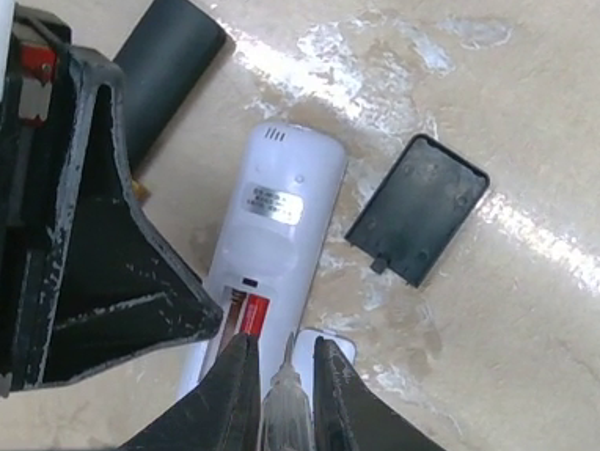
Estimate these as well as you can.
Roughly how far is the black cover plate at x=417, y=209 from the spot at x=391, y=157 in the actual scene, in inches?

roughly 1.0 in

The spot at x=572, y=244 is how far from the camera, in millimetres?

Around 256 mm.

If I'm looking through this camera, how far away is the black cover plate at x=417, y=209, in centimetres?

26.7 cm or so.

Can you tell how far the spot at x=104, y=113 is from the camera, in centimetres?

I'd say 15.7 cm.

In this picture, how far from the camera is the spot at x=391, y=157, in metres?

Roughly 0.276 m from the viewpoint.

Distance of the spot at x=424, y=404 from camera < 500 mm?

Yes

